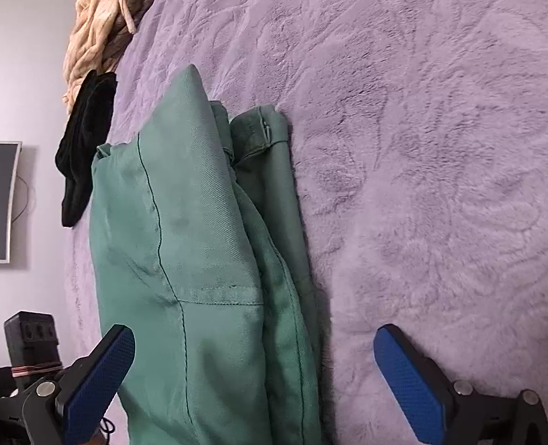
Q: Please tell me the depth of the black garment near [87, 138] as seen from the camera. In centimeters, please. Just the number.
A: 44.9
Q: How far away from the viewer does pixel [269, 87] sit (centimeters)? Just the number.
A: 15.8
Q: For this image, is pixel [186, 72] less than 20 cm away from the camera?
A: Yes.
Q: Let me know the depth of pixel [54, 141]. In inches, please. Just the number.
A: 53.9
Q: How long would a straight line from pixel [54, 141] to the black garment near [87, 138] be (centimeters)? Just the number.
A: 142.9
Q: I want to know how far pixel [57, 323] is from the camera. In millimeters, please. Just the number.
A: 1211
